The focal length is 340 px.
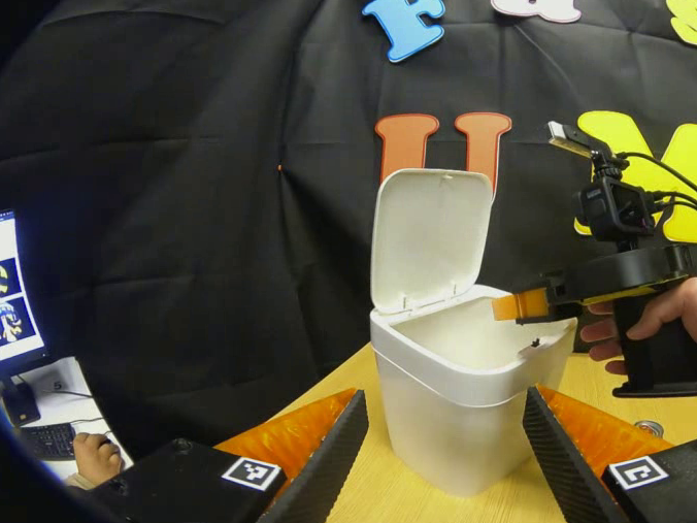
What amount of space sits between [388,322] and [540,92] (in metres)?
0.618

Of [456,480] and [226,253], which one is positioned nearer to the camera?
[456,480]

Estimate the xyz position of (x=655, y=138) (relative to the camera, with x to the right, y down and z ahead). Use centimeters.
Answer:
(59.6, -30.3, 41.0)

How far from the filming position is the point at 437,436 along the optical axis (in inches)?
12.45

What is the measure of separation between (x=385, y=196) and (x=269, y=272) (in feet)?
1.962

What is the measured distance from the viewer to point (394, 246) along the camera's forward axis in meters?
0.363

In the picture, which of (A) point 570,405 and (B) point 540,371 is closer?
(A) point 570,405

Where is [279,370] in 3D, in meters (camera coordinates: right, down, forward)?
(-0.221, 0.356, 0.923)

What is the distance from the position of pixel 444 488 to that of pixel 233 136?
89.2 centimetres

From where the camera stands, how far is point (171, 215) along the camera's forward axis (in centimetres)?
68.4

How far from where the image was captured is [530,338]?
1.264ft

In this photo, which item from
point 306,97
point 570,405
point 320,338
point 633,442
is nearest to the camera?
point 633,442

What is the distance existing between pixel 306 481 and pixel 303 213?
31.83 inches

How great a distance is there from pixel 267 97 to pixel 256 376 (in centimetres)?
83.5

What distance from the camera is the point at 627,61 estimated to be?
0.392 meters

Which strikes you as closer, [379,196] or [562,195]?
[379,196]

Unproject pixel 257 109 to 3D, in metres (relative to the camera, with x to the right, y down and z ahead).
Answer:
(-0.262, -0.421, 0.744)

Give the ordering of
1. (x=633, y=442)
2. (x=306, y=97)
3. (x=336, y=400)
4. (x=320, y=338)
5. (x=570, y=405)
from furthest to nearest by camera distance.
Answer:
(x=320, y=338) > (x=306, y=97) > (x=336, y=400) > (x=570, y=405) > (x=633, y=442)

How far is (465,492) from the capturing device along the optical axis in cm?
33.3

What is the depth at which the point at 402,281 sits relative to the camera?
38.7cm

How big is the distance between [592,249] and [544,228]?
0.115m

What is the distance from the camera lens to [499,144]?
1.969 feet

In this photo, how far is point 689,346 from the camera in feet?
0.382
